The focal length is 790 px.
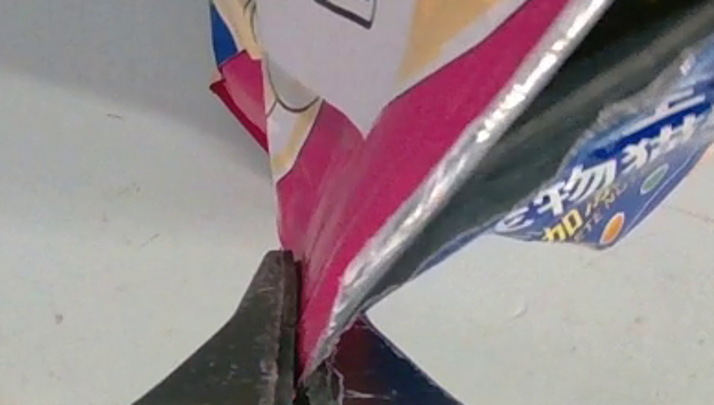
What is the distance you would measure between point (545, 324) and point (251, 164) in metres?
0.16

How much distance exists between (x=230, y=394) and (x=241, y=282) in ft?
1.00

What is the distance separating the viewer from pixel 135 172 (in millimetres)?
393

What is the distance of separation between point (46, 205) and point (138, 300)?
0.227 ft

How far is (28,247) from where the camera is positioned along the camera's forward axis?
39.3 centimetres

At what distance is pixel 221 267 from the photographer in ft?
1.26

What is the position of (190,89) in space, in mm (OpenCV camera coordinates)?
(-85, -57, 396)

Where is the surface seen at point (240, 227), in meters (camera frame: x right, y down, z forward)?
(-0.058, 0.012, 0.387)

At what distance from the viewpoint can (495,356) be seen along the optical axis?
1.224 feet

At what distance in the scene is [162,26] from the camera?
401 mm

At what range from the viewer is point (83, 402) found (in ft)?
1.25

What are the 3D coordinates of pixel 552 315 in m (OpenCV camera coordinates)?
(0.090, 0.052, 0.373)

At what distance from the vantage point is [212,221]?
15.29 inches

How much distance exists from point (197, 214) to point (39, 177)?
0.09 metres

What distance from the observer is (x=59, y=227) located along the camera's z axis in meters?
0.39

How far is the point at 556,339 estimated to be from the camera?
0.37 m

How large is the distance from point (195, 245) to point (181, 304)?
1.16 inches

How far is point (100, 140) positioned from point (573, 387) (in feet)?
0.85
